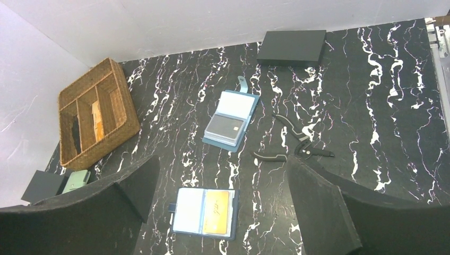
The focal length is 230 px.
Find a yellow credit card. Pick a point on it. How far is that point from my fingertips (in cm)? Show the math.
Where the fingertips would meet: pixel (222, 159), depth ≈ 14.9 cm
Yellow credit card: pixel (214, 221), depth ≈ 48.7 cm
Ahead = object depth − fingertip depth = 48.7 − 14.9 = 33.8 cm
Right of the fingertips ≈ -2.1 cm
Down from the fingertips ≈ 17.6 cm
Distance = √(ahead² + right² + down²) = √(33.8² + (-2.1)² + 17.6²) = 38.2 cm
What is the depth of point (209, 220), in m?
0.493
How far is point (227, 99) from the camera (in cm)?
61.0
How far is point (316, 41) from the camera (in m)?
0.571
